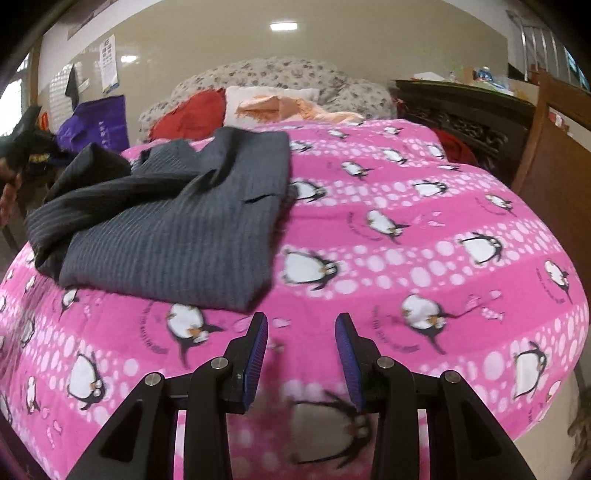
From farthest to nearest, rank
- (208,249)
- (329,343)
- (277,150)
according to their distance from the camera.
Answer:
(277,150) > (208,249) > (329,343)

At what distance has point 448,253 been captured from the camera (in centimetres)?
19.9

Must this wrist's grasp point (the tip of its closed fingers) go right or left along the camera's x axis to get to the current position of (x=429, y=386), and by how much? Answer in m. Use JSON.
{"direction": "right", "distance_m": 0.048}

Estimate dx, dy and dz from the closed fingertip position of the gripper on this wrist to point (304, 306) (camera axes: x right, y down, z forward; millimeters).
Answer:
(5, -1, 48)

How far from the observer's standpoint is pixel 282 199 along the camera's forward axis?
24.2cm

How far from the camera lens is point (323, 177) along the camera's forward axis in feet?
1.063

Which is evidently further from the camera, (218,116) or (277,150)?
(218,116)

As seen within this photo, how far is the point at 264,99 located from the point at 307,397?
0.850m

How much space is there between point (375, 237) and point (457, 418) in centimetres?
21.5

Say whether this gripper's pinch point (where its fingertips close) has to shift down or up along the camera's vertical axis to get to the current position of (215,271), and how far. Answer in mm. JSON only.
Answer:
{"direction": "up", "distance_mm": 28}

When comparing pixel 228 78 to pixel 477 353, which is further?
pixel 228 78

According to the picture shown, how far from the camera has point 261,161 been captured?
0.310 metres

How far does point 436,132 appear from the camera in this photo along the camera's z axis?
504 mm

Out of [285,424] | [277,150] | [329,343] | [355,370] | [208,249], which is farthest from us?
[277,150]

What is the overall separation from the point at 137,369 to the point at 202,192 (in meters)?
0.211

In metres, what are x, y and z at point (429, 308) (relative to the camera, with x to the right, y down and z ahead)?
(0.107, 0.038, 0.161)

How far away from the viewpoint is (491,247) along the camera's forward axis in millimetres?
178

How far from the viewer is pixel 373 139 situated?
1.355 ft

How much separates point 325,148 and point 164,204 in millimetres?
284

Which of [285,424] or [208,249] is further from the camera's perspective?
[208,249]

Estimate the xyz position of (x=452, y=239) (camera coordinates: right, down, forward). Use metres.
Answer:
(0.171, -0.025, 0.209)

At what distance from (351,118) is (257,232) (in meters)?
0.670

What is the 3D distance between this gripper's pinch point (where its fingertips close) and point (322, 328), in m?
0.038

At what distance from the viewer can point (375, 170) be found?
1.108 ft

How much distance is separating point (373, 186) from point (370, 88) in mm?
900

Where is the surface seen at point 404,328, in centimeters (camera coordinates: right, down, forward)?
(8.1, 5.0, 15.5)

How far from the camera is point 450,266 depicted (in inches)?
7.35
